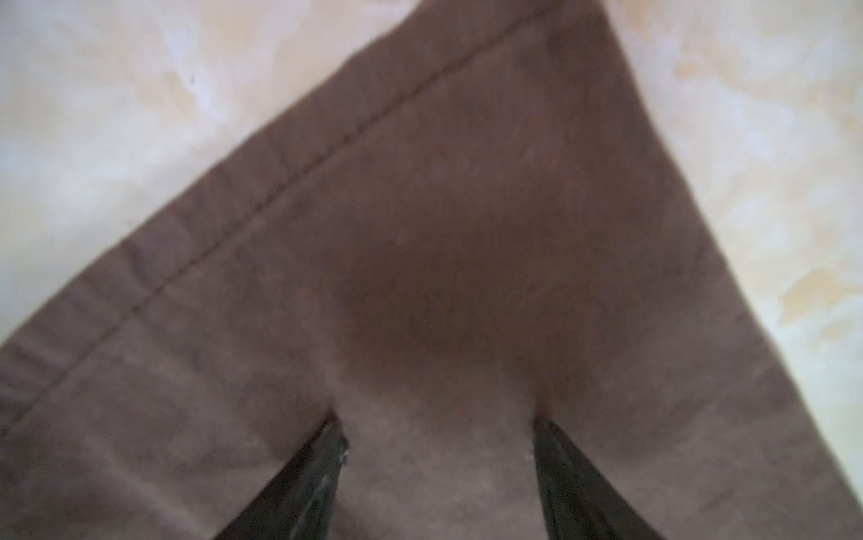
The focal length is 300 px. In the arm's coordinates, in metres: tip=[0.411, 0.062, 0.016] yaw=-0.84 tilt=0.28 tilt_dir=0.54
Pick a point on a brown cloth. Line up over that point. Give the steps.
Brown cloth: at (445, 261)
Spot straight below the gripper: (435, 428)
Gap right in the picture ≈ 0.003 m
Gap up in the picture ≈ 0.053 m
Picture right, in the arm's axes = (cos(yaw), sin(yaw)) = (cos(-0.84), sin(-0.84)) = (0.667, -0.745)
Picture up, in the arm's axes = (-sin(yaw), cos(yaw)) = (0.745, 0.667)
Move = gap right * picture right + gap up * picture up = 0.003 * (0.667, -0.745) + 0.053 * (0.745, 0.667) = (0.041, 0.033) m
Target = tip + move = (0.411, 0.062) + (0.041, 0.033) = (0.452, 0.095) m
Distance to move = sqrt(0.041^2 + 0.033^2) = 0.053 m
Already lined up (within 0.02 m)? 0.053 >= 0.02, so no
